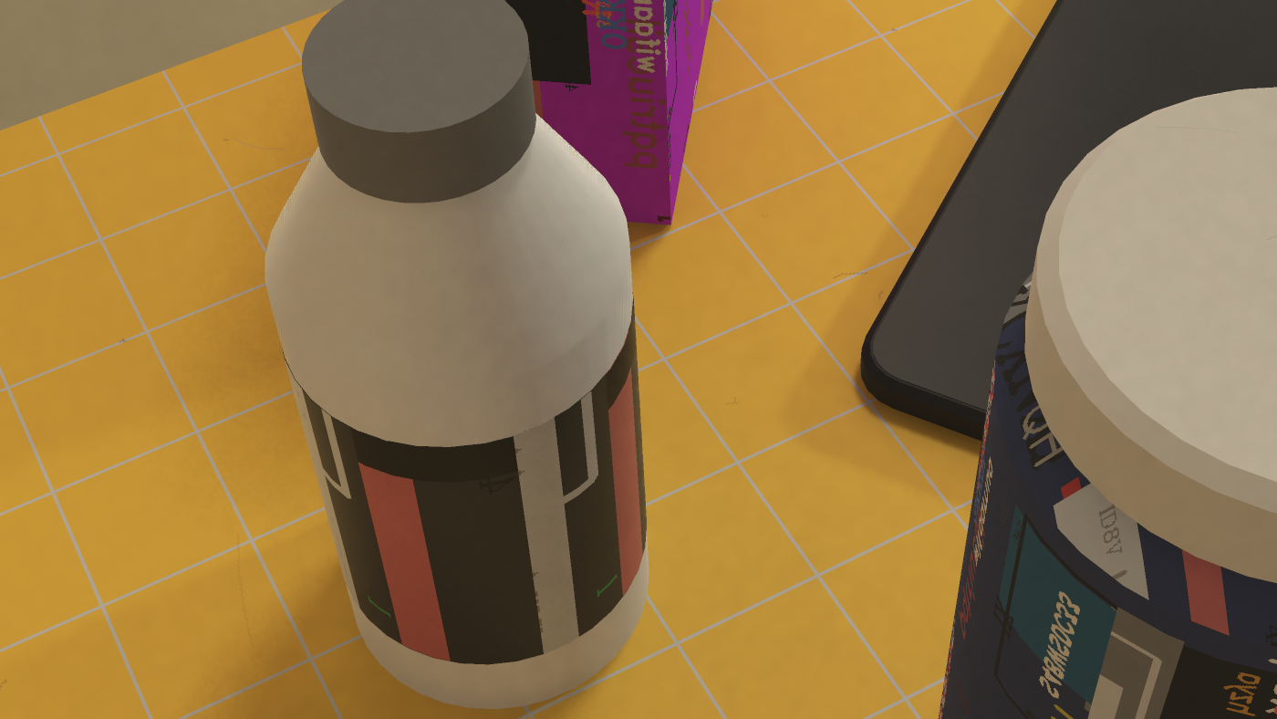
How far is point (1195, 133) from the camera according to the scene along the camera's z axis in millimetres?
219

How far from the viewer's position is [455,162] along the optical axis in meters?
0.265

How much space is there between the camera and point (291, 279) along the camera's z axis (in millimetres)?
288

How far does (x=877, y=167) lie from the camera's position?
428 millimetres

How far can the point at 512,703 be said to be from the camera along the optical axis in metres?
0.349

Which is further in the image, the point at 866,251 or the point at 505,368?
the point at 866,251

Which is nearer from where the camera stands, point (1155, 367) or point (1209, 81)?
point (1155, 367)

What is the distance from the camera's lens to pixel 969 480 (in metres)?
0.376

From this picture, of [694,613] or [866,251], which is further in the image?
[866,251]

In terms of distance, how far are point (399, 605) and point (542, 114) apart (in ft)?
0.372

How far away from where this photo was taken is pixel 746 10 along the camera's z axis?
0.460 m

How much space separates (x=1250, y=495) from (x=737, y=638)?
174 millimetres

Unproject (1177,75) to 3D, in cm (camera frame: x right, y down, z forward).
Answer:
(11.3, -6.0, 43.0)

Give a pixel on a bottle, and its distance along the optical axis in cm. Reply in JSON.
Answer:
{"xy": [462, 357], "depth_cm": 28.0}

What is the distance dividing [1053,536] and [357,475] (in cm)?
12.5

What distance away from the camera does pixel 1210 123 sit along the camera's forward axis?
0.220 meters

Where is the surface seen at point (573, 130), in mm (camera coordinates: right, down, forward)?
(-13, -45, 401)
